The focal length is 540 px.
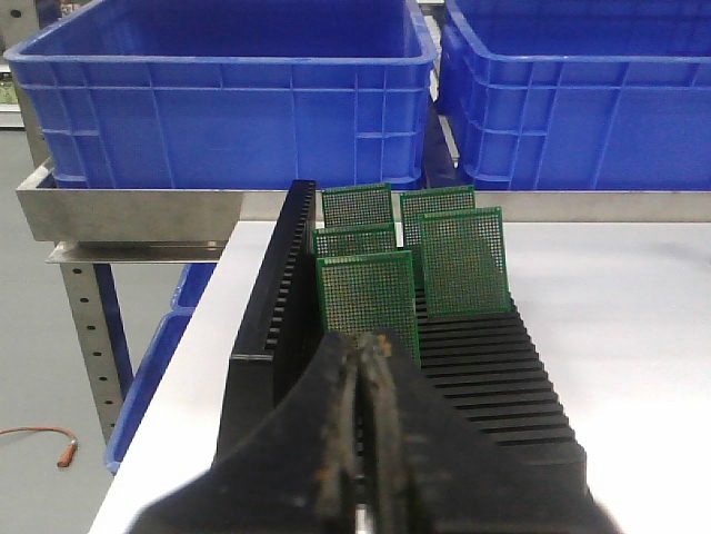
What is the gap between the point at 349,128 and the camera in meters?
0.57

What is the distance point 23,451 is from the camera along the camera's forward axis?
131.5cm

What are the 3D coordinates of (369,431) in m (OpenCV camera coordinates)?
(0.002, 0.034, 0.100)

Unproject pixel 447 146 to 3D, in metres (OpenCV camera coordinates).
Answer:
(0.116, -0.123, 0.698)

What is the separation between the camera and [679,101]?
557 mm

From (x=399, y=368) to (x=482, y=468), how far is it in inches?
1.33

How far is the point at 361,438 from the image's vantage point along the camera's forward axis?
0.354 feet

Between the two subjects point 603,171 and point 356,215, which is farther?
point 603,171

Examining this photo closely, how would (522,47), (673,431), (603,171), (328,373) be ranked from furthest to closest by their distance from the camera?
(522,47) > (603,171) > (673,431) > (328,373)

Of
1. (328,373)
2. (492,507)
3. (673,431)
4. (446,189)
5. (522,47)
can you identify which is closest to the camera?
(492,507)

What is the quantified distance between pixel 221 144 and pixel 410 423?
539 millimetres

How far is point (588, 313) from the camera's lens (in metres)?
0.46

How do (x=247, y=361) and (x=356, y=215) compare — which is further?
(x=356, y=215)

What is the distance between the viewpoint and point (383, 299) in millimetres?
350

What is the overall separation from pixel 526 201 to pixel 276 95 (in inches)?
11.65

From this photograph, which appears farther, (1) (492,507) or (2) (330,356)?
(2) (330,356)

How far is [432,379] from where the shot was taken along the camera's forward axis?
33.7 centimetres

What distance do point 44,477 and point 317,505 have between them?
1474 mm

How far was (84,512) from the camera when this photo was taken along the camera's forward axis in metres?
1.18

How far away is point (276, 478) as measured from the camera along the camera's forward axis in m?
0.07

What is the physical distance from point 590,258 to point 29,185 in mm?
601

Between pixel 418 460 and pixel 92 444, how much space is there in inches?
58.94

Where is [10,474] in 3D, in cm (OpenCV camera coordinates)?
(-79.3, 53.1, 125.4)
